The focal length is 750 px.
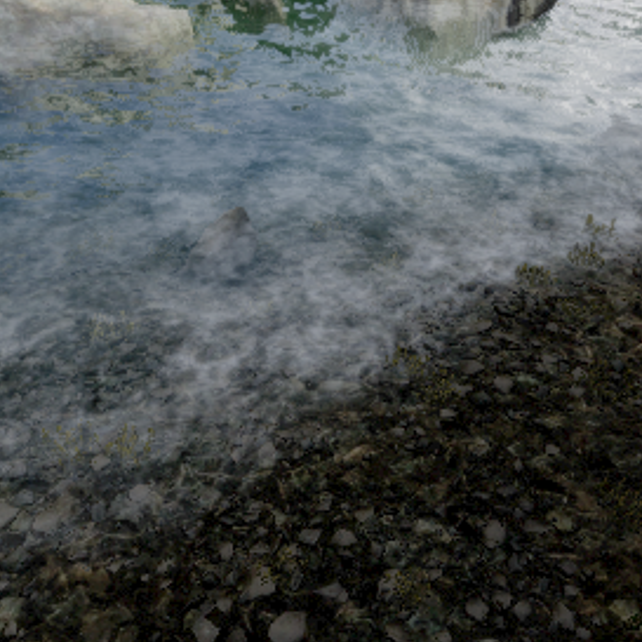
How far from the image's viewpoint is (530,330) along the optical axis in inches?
316

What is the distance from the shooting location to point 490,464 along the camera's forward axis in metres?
6.38

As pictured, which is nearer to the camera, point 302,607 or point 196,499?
point 302,607

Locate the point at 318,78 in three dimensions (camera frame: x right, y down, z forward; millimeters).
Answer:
(-50, -5377, 15959)

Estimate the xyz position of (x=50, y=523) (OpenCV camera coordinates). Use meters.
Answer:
(-1.97, 1.41, 6.04)

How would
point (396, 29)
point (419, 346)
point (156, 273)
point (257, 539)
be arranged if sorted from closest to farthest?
point (257, 539)
point (419, 346)
point (156, 273)
point (396, 29)

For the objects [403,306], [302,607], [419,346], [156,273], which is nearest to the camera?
[302,607]

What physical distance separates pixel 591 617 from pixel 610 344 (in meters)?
3.29

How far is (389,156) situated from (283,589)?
872 centimetres

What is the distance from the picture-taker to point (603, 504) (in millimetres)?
5940

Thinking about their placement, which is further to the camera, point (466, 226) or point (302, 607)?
point (466, 226)

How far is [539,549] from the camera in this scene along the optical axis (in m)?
5.63

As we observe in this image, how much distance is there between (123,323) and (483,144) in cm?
811

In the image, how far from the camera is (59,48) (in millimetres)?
13015

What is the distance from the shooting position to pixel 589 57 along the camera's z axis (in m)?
18.6

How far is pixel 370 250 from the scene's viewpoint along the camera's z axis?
9.70 meters

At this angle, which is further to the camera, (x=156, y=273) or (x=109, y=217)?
(x=109, y=217)

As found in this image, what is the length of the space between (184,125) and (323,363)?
729 cm

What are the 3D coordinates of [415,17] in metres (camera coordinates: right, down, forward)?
(2.32, -7.46, 17.37)

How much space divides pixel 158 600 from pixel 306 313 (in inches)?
143

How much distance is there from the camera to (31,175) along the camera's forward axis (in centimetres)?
1121

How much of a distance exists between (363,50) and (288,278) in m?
10.9

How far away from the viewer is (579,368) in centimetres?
737
